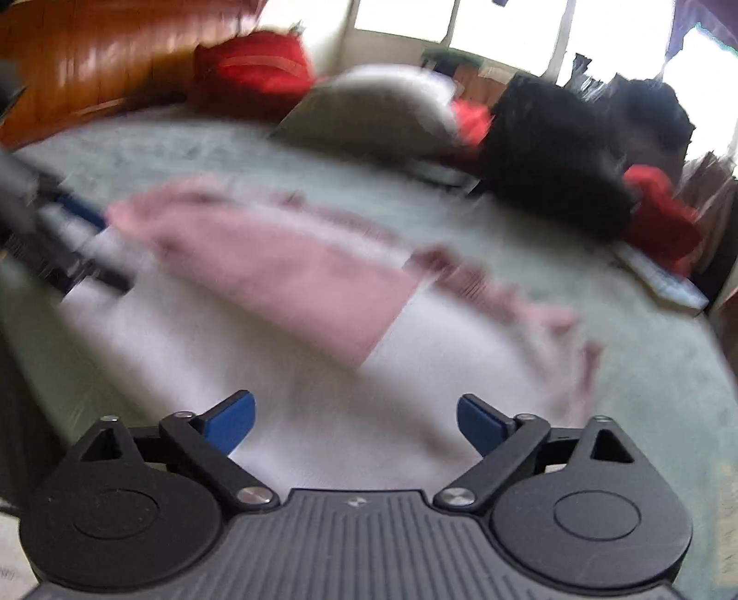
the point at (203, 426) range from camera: 9.2 centimetres
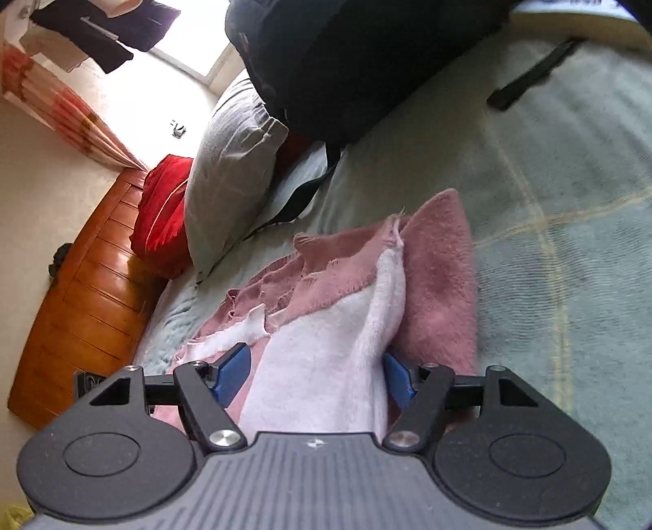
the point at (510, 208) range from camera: 14.2 centimetres
